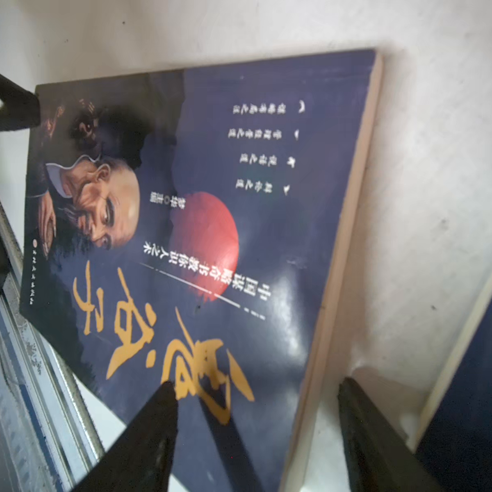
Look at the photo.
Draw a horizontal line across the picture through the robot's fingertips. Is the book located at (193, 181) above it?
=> Yes.
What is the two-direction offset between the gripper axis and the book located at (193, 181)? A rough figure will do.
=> Left: 2 cm, up: 6 cm.
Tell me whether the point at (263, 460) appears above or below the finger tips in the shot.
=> Below.
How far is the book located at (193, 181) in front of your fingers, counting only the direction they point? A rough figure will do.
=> 4 cm.
